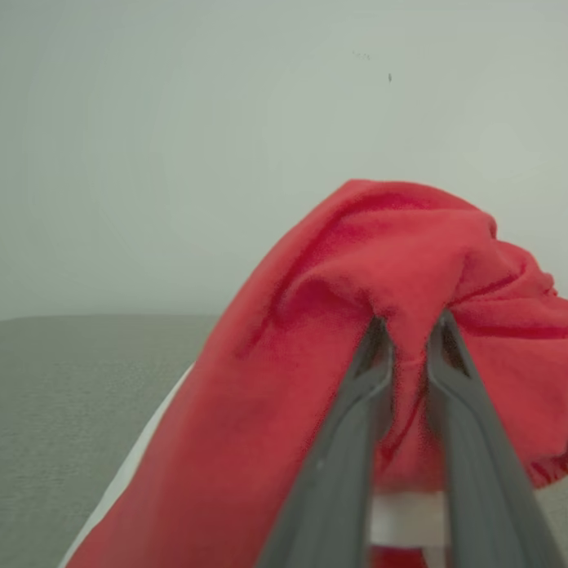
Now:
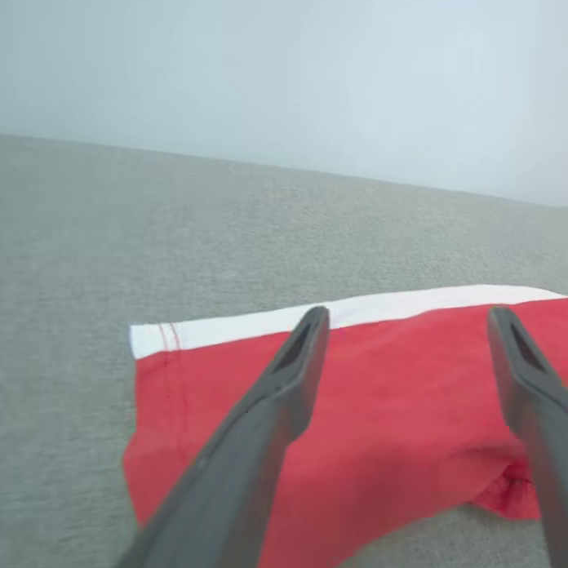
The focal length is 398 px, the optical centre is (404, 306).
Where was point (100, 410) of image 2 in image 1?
out of view
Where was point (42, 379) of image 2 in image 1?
out of view
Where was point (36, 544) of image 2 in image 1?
out of view
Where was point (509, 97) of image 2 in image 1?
out of view
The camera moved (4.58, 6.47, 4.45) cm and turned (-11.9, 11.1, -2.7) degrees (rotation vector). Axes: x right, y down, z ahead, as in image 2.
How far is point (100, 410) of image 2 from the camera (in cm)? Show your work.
Match in image 1: out of view, so can't triangulate
Depth ≈ 15.8 cm
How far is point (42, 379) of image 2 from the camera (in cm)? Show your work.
Match in image 1: out of view, so can't triangulate
Depth ≈ 15.8 cm
